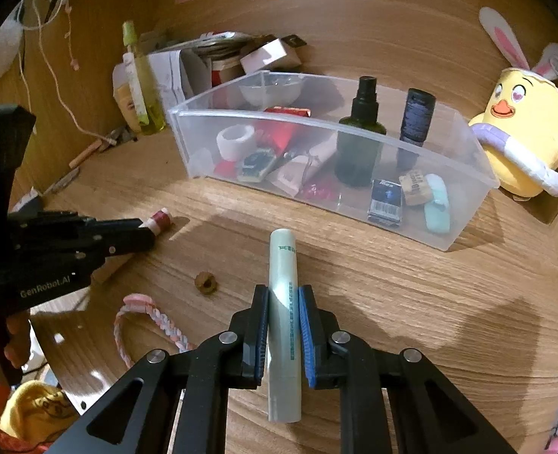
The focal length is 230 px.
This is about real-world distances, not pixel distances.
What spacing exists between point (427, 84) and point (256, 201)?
0.329 m

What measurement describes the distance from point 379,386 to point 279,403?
0.058 meters

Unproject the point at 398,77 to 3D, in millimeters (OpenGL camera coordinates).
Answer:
(188, 238, -278)

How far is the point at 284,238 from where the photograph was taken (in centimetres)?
13.6

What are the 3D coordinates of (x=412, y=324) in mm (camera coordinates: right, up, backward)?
(81, -58, -116)

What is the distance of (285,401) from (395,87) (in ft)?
1.350

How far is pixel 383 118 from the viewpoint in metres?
0.240

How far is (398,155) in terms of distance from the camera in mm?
119

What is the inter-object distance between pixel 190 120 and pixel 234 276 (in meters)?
0.133

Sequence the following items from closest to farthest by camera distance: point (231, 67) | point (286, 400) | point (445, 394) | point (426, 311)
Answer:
point (445, 394) < point (286, 400) < point (426, 311) < point (231, 67)

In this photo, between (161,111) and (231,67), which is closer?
(231,67)

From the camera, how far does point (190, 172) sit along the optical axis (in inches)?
8.90

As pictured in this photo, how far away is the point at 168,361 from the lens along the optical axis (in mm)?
61

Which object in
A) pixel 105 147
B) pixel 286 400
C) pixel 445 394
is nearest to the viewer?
pixel 445 394

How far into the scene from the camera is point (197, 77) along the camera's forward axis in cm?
28.1

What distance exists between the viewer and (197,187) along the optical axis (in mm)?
219

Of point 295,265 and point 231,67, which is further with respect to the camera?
point 231,67

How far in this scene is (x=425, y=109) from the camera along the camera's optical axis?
14.5cm

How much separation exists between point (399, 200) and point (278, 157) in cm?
9.1

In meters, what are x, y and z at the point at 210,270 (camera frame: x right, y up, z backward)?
(-0.047, -0.029, -0.153)

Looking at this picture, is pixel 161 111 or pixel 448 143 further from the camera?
pixel 161 111

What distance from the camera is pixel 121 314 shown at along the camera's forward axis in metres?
0.119

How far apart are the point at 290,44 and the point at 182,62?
0.174m
